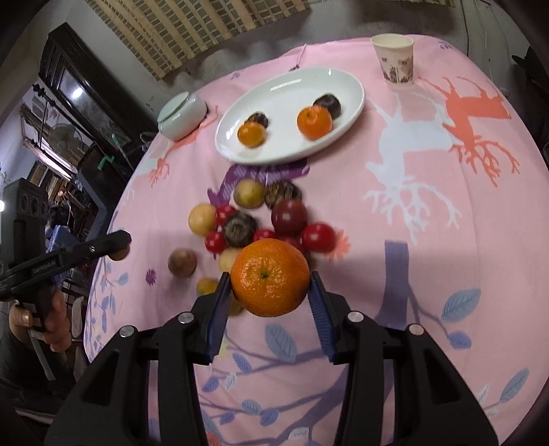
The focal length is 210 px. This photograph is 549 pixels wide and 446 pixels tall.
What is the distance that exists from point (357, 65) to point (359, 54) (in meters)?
0.06

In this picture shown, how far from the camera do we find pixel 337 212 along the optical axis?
215 millimetres

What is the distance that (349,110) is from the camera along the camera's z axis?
25.9 centimetres

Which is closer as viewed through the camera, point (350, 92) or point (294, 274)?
point (294, 274)

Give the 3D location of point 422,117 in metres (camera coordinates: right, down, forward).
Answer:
(0.202, -0.144, 0.204)

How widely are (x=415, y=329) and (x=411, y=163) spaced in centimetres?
20.0

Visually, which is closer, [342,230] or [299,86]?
[342,230]

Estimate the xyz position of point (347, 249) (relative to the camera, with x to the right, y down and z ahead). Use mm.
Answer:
(72, 25, 194)

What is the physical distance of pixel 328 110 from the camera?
0.26 meters

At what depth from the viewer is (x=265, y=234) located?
0.21 meters

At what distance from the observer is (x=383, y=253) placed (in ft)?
0.58

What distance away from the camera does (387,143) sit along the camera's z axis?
218 millimetres

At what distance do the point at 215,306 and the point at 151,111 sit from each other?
166.1cm

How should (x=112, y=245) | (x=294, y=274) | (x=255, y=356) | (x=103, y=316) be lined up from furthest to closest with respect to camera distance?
(x=103, y=316)
(x=255, y=356)
(x=112, y=245)
(x=294, y=274)

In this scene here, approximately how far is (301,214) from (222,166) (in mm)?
194

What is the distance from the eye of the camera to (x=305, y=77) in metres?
0.33

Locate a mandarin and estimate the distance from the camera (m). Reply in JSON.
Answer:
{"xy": [270, 277], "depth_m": 0.102}

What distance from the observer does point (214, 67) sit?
0.89m
